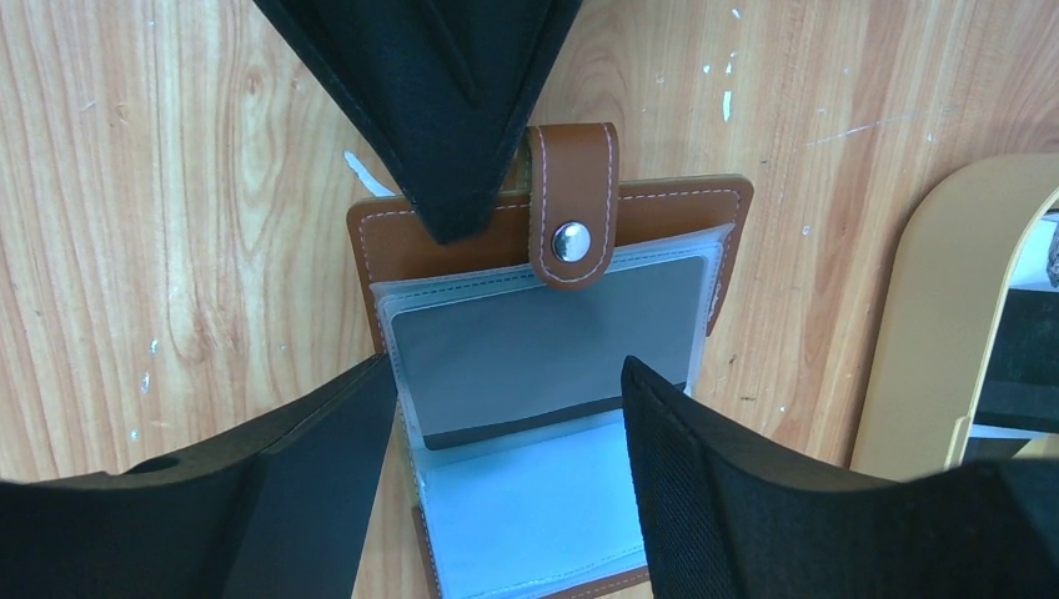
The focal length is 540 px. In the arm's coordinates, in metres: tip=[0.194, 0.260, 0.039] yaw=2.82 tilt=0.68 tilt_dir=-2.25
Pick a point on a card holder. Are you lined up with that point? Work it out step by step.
Card holder: at (508, 327)
Where the gripper would land if it went straight down: (502, 365)
Gap right in the image ~ 0.002 m
Gap up in the image ~ 0.011 m
Image right, in the arm's axes = (cos(yaw), sin(yaw)) = (cos(2.82), sin(2.82)) = (-0.949, 0.316)
Image up, in the arm's axes = (-sin(yaw), cos(yaw)) = (-0.316, -0.949)
Move = gap right * image right + gap up * image up = 0.002 * (-0.949, 0.316) + 0.011 * (-0.316, -0.949) = (-0.005, -0.010) m
Target = tip + move = (0.194, 0.260) + (-0.005, -0.010) = (0.189, 0.250) m
Distance to move = sqrt((-0.005)**2 + (-0.010)**2) = 0.011 m
Lined up (within 0.02 m)? 0.011 < 0.02, so yes
